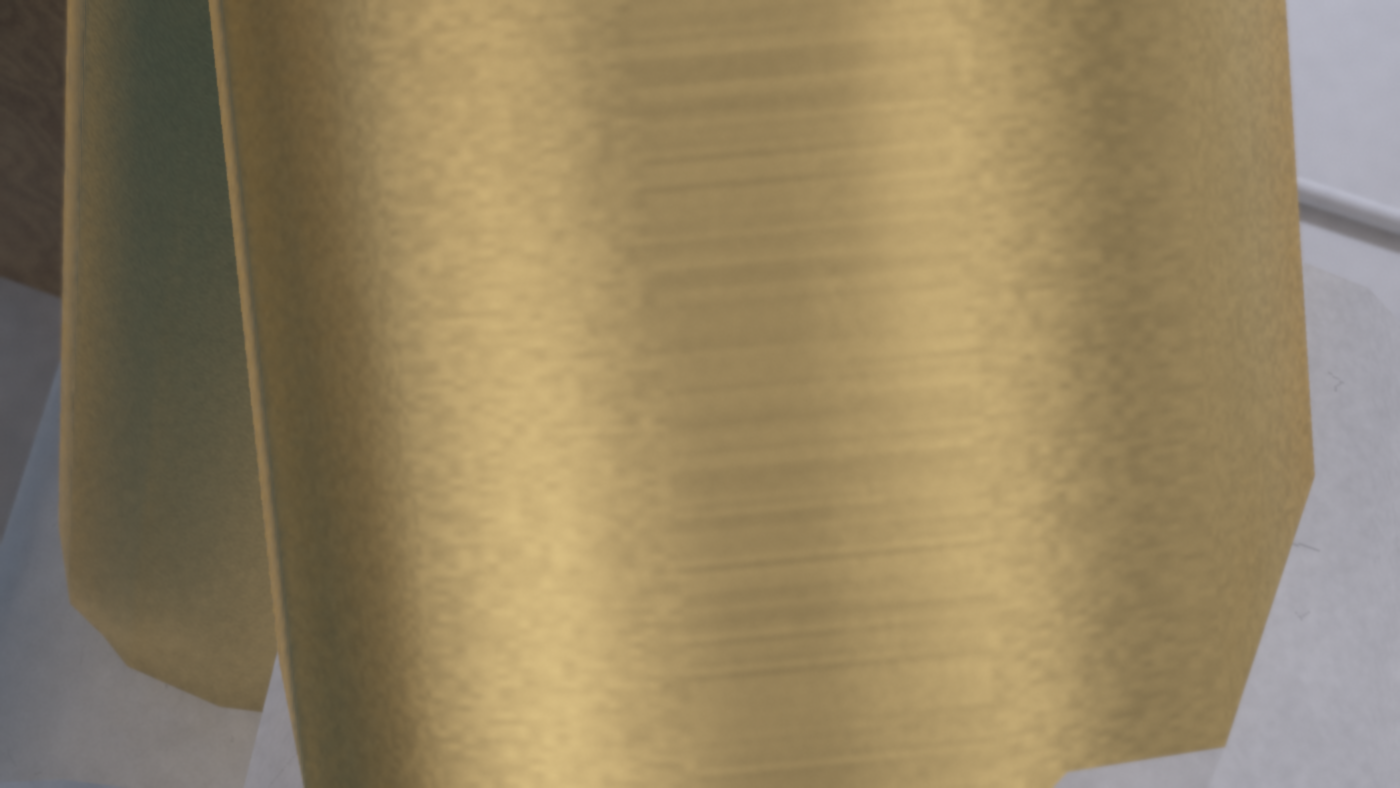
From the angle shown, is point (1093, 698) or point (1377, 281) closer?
point (1093, 698)

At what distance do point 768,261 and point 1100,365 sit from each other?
2.4 centimetres

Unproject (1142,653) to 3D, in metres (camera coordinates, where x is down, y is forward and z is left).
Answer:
(0.017, 0.149, -0.029)

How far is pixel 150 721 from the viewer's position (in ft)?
1.33

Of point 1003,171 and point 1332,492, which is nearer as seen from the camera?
point 1003,171

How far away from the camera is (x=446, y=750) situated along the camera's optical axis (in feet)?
0.49

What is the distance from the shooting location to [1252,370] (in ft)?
0.52

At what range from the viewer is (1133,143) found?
5.78 inches

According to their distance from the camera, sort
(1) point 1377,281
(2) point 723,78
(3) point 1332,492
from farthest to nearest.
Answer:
1. (1) point 1377,281
2. (3) point 1332,492
3. (2) point 723,78

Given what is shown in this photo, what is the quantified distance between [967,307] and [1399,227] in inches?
21.80

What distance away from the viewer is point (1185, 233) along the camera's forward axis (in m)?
0.15

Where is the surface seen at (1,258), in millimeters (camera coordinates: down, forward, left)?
(-39, 653, 203)

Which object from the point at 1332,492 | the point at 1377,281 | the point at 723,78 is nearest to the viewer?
the point at 723,78

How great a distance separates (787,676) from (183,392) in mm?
184

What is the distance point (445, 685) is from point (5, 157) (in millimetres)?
482

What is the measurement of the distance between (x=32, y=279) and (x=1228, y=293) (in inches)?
21.81

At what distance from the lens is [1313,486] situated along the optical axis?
0.17 metres

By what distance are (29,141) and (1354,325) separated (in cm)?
46.8

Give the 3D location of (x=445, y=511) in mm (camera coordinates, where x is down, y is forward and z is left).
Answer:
(8, 148, 17)

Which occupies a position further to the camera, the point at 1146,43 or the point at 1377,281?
the point at 1377,281

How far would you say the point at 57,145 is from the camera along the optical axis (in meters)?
0.58

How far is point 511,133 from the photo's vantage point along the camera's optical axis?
14.3 cm

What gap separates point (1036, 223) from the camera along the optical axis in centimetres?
14.4
